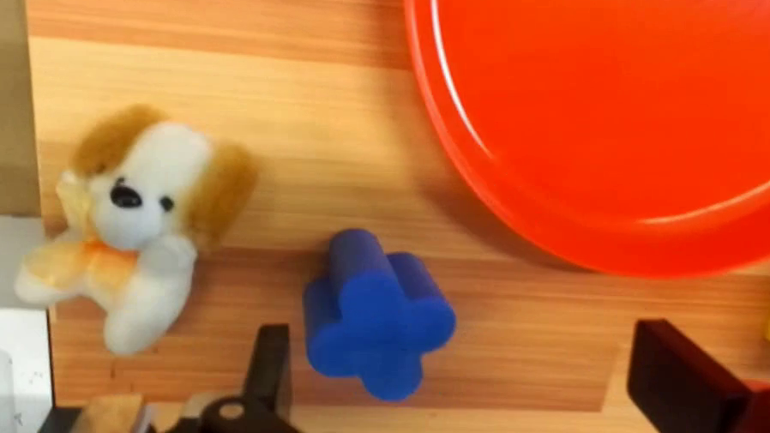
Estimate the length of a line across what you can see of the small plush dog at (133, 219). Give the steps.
Real span ≈ 5.7 cm
Endpoints: (88, 297), (188, 126)
Span in pixels = √((188 - 88)² + (297 - 126)²) = 198 px
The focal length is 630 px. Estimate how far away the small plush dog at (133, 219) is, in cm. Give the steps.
Distance from the camera = focal length · real span / span in pixels = 630 · 5.7 / 198 = 18.1 cm
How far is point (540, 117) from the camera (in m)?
0.193
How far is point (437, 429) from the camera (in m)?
0.241
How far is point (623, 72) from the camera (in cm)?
19.1
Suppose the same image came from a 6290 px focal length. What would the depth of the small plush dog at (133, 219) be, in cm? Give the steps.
Distance from the camera = focal length · real span / span in pixels = 6290 · 5.7 / 198 = 181.1 cm
